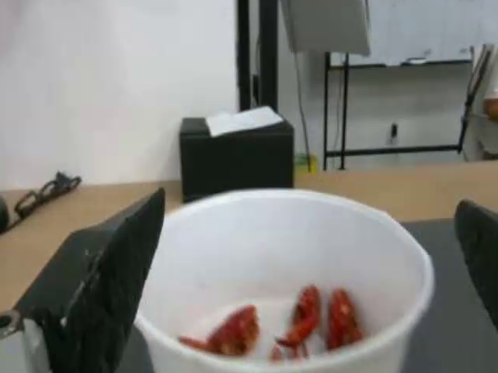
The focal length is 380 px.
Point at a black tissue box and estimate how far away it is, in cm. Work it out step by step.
Pixel: (249, 158)
Edges: (180, 160), (293, 154)
Apparent span = √((293 - 180)² + (160 - 154)²) = 113 px
True span ≈ 19.9 cm
Distance = focal length × true span / apparent span = 380 × 19.9 / 113 = 66.9 cm
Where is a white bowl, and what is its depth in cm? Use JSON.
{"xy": [237, 249], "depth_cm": 39.8}
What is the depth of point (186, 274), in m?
0.36
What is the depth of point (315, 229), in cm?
39.6
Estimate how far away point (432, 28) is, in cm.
290.0
